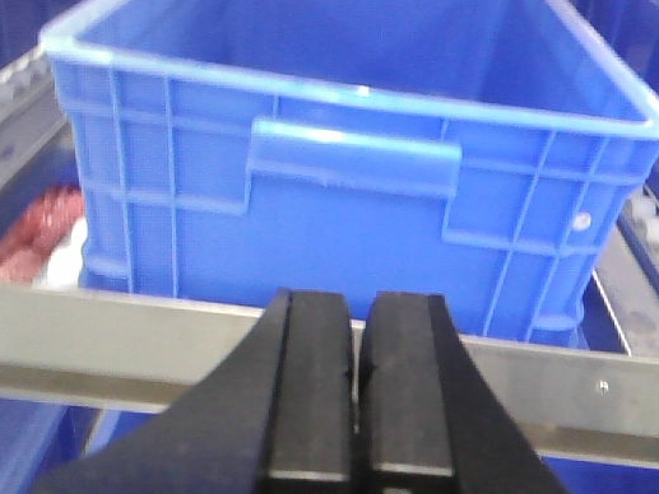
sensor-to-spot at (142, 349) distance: 404 mm
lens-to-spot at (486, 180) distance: 334 mm
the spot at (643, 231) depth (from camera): 571 mm
